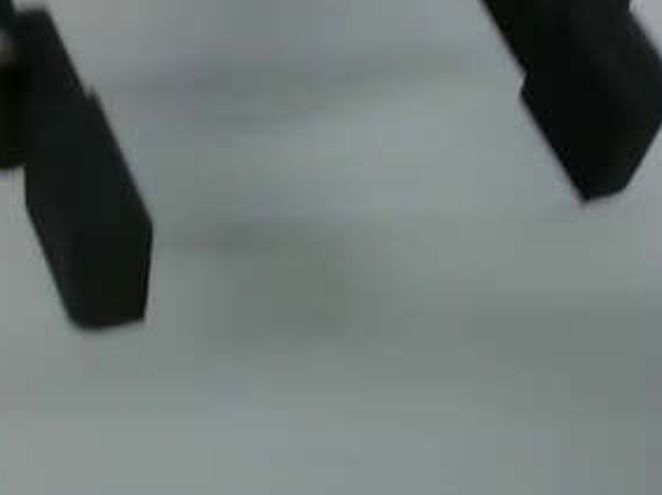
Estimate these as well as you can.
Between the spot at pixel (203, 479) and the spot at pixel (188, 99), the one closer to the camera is the spot at pixel (203, 479).
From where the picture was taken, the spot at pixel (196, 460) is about 25cm away.
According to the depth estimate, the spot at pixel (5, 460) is 25cm from the camera.
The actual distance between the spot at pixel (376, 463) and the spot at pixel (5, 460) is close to 7cm.
